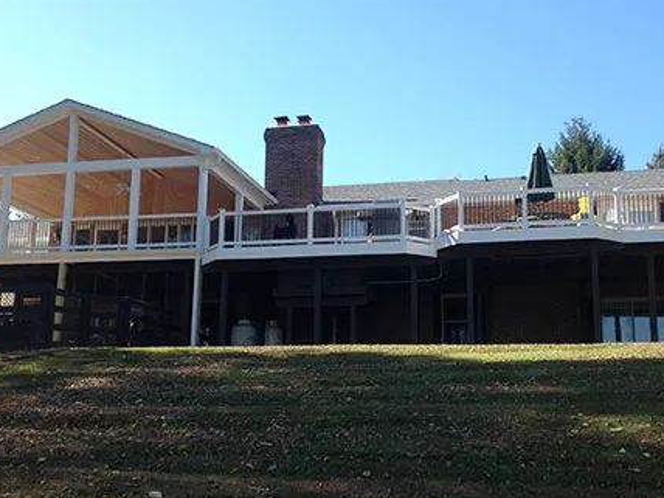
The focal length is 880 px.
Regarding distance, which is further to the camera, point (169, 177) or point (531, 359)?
point (169, 177)

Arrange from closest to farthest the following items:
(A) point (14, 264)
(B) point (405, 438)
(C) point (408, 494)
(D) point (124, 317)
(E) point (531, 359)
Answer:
(C) point (408, 494) < (B) point (405, 438) < (E) point (531, 359) < (D) point (124, 317) < (A) point (14, 264)

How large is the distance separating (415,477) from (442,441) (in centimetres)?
92

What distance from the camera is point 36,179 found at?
908 inches

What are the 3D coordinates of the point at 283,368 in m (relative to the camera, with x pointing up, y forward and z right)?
(-1.54, 11.30, -0.63)

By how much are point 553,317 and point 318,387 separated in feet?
38.5

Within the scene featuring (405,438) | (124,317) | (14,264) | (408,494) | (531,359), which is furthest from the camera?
(14,264)

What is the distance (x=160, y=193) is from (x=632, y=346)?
49.6ft

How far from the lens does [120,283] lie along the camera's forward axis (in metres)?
22.5

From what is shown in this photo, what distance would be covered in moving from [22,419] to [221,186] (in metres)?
15.2

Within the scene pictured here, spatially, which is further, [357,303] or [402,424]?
[357,303]

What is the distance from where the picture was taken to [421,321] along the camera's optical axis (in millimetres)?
20771

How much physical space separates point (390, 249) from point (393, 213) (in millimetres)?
1220

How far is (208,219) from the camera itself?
1965cm

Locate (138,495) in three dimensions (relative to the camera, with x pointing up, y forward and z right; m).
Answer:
(-1.70, 6.05, -1.33)

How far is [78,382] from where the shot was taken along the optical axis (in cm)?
1057

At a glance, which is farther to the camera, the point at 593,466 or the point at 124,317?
the point at 124,317

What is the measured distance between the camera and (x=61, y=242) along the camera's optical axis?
20609mm

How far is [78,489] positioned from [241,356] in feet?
21.6

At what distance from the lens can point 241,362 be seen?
12036mm

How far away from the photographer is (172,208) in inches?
986

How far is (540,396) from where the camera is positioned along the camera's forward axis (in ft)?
28.5

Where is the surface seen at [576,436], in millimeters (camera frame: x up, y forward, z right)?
(-1530, 7101, 1991)
